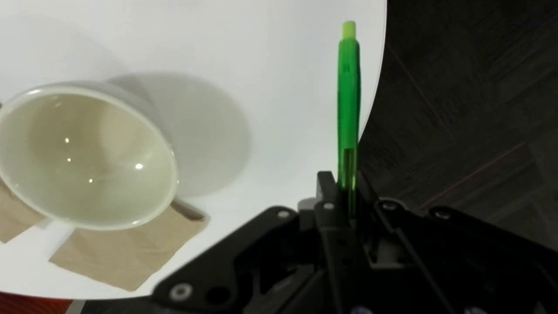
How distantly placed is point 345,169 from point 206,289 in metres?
0.088

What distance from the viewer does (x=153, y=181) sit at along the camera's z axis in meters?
0.302

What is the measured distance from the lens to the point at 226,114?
0.994 feet

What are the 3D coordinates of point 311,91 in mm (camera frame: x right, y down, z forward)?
(27, -63, 298)

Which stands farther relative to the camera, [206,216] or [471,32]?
[471,32]

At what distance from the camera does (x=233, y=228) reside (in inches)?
15.52

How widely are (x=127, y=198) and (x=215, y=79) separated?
142 millimetres

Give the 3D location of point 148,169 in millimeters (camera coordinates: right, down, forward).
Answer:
(-129, 11, 308)

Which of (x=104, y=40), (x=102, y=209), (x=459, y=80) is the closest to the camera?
(x=104, y=40)

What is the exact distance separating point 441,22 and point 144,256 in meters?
1.136

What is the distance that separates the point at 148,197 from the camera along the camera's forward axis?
0.983ft

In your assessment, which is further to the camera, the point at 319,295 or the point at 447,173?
the point at 447,173

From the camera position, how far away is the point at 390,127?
4.260 ft

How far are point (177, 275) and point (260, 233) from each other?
1.16 inches

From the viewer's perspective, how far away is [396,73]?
116.4cm

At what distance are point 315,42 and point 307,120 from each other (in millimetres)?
74

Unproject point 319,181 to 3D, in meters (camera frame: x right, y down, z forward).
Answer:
(0.018, 0.011, 0.155)

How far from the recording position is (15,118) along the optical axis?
0.765ft

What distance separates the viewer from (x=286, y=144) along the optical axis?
0.329m

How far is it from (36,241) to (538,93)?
1614 mm

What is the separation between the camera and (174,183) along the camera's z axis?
262 millimetres

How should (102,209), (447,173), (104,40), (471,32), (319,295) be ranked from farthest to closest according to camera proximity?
(447,173), (471,32), (102,209), (104,40), (319,295)

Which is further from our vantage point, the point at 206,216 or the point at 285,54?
the point at 206,216
